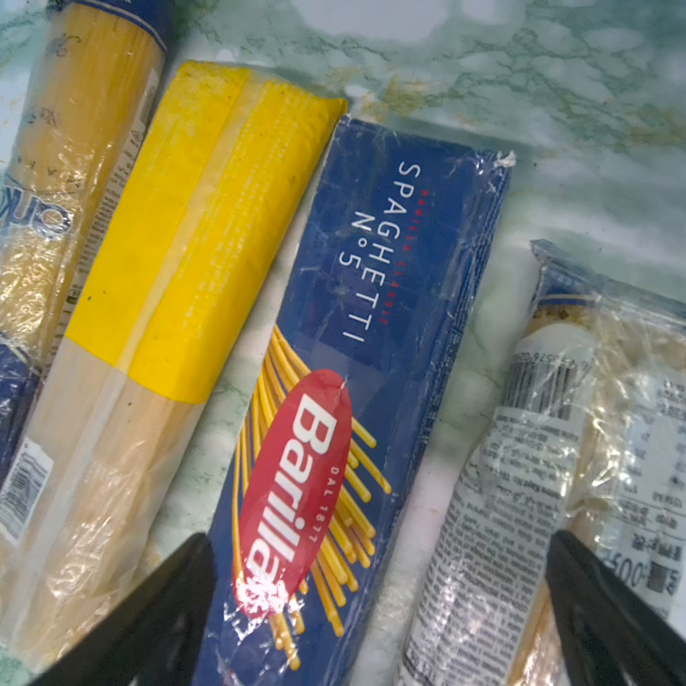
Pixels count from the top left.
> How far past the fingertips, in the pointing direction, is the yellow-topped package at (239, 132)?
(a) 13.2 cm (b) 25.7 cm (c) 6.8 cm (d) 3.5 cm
a
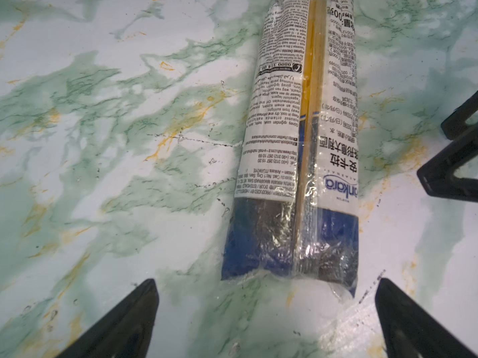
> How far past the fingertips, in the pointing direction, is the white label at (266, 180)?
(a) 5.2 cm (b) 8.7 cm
a
